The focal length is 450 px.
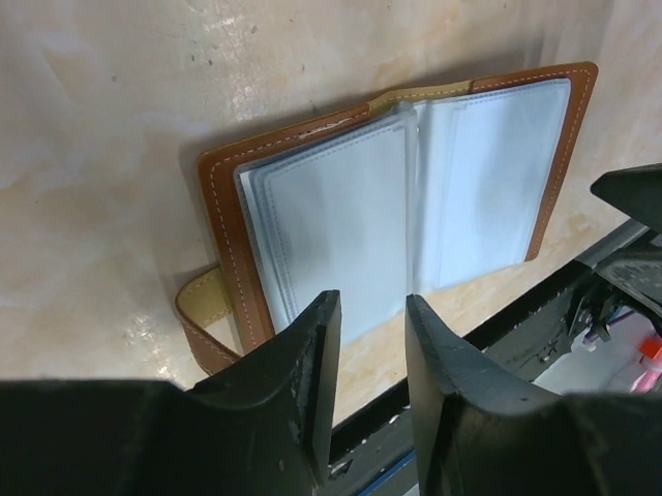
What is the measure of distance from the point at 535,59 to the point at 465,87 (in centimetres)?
5.9

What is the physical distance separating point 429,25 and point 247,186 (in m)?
0.083

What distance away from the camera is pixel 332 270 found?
16.5cm

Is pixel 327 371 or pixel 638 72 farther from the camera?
pixel 638 72

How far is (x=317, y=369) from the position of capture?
9.2 centimetres

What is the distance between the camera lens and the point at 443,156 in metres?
0.163

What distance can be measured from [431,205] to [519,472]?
0.454ft

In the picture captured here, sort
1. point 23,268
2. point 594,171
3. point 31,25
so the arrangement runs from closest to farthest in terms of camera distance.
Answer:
point 31,25 → point 23,268 → point 594,171

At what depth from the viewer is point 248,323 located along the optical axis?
6.24 inches

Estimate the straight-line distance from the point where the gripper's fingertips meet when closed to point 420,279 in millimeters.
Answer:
58

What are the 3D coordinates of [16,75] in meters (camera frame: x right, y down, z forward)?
(-0.064, -0.035, 0.096)

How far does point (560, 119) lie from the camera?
175 millimetres

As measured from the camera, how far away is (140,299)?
0.139 meters

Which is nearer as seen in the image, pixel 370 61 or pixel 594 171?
pixel 370 61

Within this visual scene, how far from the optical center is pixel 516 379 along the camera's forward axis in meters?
0.076

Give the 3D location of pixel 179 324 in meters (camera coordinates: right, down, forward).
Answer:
(-0.050, 0.025, 0.152)

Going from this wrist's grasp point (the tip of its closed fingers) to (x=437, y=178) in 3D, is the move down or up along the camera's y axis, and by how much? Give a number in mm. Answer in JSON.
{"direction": "up", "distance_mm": 46}

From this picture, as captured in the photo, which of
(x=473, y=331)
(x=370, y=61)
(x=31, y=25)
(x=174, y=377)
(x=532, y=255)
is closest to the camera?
(x=31, y=25)

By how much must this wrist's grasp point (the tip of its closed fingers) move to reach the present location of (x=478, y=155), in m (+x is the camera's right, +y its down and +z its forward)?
(0.045, -0.055, 0.021)

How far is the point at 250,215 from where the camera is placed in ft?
0.439

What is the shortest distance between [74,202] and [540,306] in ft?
1.087

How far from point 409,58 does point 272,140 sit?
2.30 inches

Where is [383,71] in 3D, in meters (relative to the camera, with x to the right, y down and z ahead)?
(0.017, -0.058, 0.146)

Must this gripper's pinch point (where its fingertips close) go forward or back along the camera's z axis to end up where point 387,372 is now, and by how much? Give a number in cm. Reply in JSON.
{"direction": "forward", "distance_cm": 10.4}

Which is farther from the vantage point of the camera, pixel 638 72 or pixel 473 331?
pixel 473 331

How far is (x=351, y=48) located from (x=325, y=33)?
11 millimetres

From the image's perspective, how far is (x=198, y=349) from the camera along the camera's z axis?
15.0cm
